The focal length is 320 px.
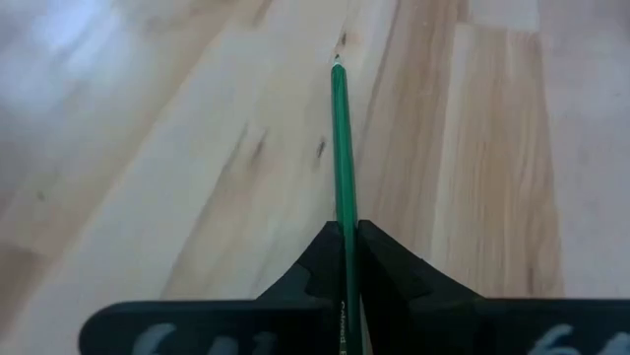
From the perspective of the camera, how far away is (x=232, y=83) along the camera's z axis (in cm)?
16.4

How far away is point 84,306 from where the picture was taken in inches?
4.37

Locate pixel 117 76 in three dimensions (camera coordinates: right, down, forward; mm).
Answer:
(-109, -57, 172)

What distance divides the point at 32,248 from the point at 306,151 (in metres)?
0.115

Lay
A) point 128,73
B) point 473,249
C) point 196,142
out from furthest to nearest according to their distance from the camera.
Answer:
1. point 128,73
2. point 196,142
3. point 473,249

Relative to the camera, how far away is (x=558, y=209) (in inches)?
4.75

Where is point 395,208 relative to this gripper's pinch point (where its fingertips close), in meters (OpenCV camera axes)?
(0.020, -0.008, 0.015)

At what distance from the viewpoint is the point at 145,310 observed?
35 mm

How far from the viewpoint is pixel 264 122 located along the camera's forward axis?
15.0 cm

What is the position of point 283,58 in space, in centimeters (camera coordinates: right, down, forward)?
(-1.9, -6.6, 17.2)

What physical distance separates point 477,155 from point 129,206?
147 millimetres

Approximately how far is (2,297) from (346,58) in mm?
177

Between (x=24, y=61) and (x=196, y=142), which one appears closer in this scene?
(x=196, y=142)

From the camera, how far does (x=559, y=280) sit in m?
0.107

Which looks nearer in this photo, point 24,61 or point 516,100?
point 516,100

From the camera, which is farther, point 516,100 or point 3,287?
point 516,100

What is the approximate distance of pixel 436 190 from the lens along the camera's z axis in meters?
0.127

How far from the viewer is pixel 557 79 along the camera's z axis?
155mm

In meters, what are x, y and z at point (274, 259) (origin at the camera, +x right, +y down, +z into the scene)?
(-0.016, 0.029, 0.116)

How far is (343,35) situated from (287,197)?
105 mm

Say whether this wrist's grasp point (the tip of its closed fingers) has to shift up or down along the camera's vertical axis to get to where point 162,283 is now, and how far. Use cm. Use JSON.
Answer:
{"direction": "down", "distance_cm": 1.8}

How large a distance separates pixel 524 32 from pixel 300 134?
0.457ft

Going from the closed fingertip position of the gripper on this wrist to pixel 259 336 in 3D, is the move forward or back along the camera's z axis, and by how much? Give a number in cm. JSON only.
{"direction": "back", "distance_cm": 7.3}

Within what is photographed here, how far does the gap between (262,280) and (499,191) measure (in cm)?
9.8

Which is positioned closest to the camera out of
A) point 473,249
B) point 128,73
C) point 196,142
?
point 473,249

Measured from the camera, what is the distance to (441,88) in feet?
0.510

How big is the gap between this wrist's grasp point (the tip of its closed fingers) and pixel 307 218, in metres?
0.021
